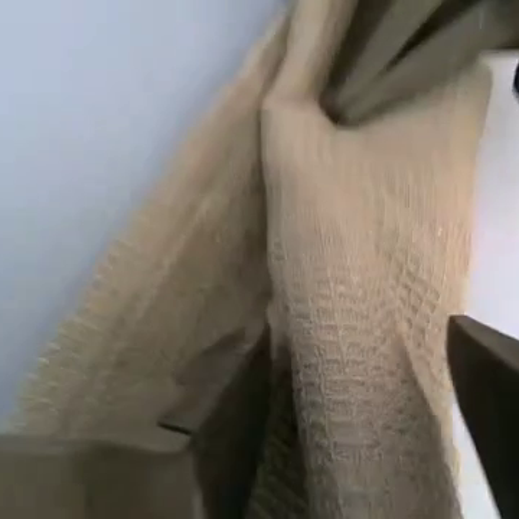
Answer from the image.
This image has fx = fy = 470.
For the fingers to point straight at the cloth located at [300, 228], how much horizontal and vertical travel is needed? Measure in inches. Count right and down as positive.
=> [-0.6, -0.9]
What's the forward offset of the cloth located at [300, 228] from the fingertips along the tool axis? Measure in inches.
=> 0.8
